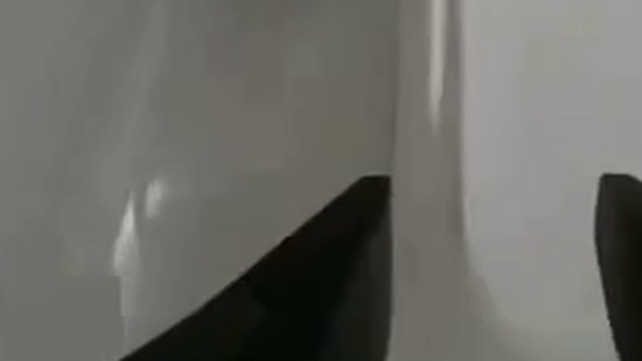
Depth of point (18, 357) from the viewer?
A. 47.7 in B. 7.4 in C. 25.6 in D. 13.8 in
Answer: B
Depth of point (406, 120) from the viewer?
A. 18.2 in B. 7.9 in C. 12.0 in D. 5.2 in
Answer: B
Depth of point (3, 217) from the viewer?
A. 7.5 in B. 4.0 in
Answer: A
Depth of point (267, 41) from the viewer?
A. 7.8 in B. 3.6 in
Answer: A
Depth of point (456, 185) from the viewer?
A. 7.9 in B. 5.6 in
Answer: A
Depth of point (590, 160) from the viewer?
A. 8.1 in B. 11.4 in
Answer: A
